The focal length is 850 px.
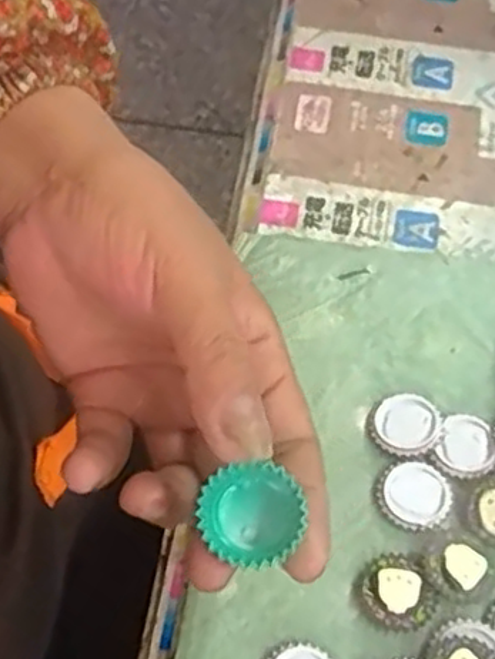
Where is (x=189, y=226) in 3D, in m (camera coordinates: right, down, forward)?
(-0.019, -0.032, 0.268)

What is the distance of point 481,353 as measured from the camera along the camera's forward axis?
368mm

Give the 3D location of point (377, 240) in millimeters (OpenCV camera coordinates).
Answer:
(58, -39, 394)

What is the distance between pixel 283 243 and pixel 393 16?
0.505ft

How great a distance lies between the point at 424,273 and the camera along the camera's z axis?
383 mm

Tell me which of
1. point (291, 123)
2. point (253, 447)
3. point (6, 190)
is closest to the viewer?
point (253, 447)

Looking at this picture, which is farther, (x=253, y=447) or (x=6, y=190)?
(x=6, y=190)

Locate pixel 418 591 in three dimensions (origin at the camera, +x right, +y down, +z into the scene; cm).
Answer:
(6.3, 9.6, 30.8)

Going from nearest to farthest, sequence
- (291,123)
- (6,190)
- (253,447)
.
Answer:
1. (253,447)
2. (6,190)
3. (291,123)

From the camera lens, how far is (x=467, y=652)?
0.962ft

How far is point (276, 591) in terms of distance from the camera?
0.312m

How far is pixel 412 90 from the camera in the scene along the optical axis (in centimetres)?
43.9

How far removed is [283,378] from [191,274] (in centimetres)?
5.5

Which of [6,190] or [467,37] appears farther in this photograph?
[467,37]

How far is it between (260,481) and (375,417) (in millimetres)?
98

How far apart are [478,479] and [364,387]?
5.9cm

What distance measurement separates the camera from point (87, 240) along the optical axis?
0.881 ft

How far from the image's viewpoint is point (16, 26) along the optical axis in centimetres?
28.9

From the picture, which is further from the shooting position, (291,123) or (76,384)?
(291,123)

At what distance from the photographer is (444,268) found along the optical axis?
385 mm

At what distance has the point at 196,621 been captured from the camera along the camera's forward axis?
12.06 inches

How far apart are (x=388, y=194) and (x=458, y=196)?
32mm

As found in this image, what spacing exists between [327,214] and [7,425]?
174 mm
